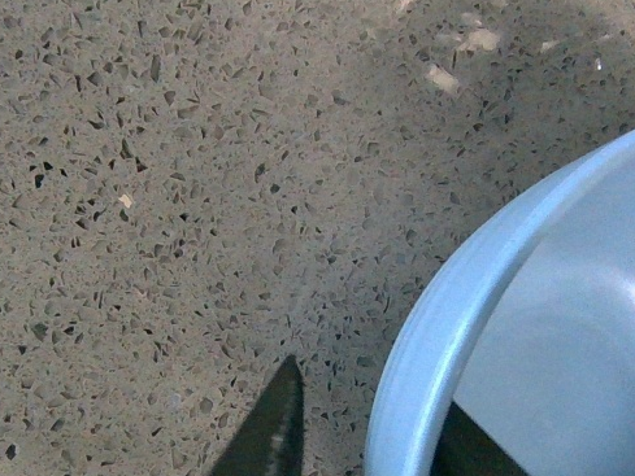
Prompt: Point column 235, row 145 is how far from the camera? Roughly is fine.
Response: It's 11 centimetres away.

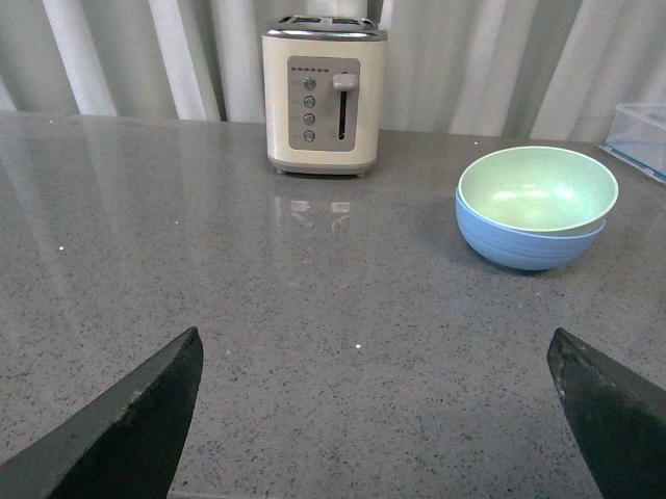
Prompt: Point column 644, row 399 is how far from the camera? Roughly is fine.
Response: It's 7 centimetres away.

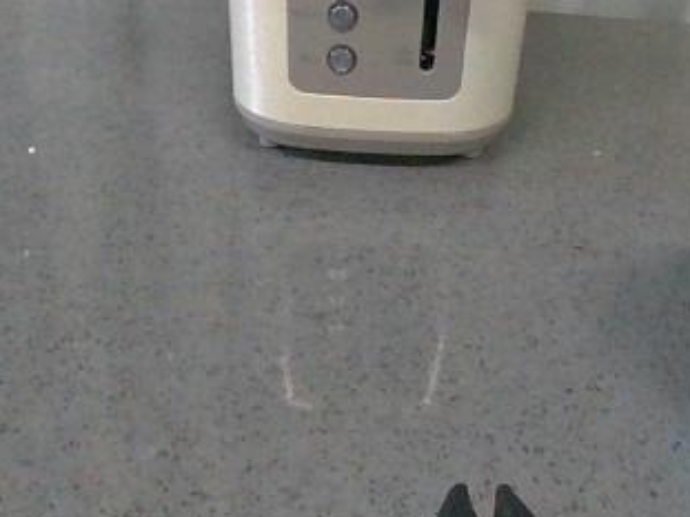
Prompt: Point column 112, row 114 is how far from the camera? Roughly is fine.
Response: It's 56 centimetres away.

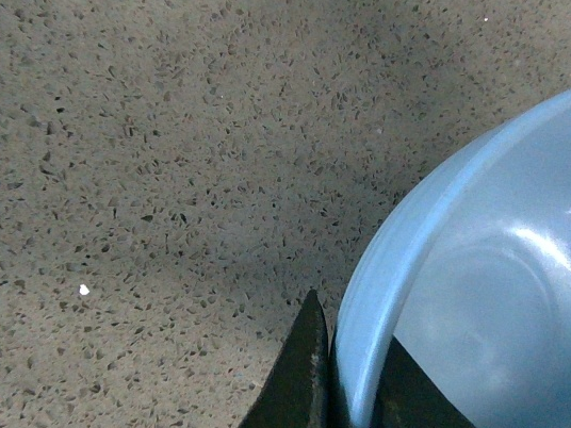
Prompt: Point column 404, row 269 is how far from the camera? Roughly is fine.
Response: It's 7 centimetres away.

